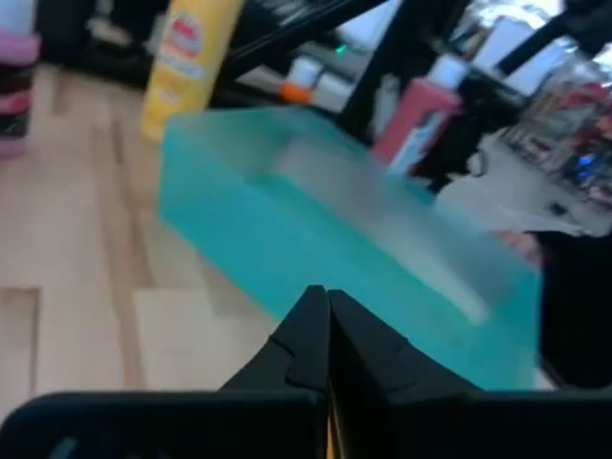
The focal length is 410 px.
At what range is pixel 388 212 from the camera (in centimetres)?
38.5

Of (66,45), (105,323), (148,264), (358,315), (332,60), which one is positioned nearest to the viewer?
(358,315)

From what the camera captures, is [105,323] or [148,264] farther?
[148,264]

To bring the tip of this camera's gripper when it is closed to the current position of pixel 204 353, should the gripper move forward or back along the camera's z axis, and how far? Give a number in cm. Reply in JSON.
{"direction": "forward", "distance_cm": 10.1}

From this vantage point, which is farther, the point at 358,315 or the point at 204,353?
the point at 204,353

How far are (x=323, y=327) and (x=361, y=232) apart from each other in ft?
1.006

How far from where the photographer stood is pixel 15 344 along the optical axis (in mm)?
169

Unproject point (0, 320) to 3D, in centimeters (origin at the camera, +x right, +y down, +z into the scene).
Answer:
(-13.4, 4.0, 17.4)

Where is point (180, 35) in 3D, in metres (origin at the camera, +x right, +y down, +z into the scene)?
(-0.095, -0.146, 0.307)

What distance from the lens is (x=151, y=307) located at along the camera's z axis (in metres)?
0.217

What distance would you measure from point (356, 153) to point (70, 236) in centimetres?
25.7

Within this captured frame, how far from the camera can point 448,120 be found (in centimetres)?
38.5

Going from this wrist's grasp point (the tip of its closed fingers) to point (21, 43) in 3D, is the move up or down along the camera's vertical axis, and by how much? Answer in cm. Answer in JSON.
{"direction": "up", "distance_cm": 12.4}

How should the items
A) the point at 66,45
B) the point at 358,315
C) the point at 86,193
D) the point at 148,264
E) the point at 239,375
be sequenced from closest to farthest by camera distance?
the point at 239,375 → the point at 358,315 → the point at 148,264 → the point at 86,193 → the point at 66,45

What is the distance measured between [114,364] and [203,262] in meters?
0.093

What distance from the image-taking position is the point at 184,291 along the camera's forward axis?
237 mm

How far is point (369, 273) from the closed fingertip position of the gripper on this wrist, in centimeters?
23.7

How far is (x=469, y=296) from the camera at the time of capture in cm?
35.8

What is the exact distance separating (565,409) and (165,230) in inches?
10.38

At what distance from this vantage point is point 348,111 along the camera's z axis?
56.3 centimetres

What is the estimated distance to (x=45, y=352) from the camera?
0.565 ft

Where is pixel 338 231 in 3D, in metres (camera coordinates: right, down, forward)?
(0.029, 0.002, 0.375)

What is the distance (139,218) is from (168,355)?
10.5 centimetres

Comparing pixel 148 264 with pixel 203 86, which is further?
pixel 203 86

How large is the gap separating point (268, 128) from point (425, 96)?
14.6cm

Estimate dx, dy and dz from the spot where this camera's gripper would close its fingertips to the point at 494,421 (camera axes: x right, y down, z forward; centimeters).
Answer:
(1.1, -0.3, -7.4)

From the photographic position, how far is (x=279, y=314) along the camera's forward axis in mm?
249
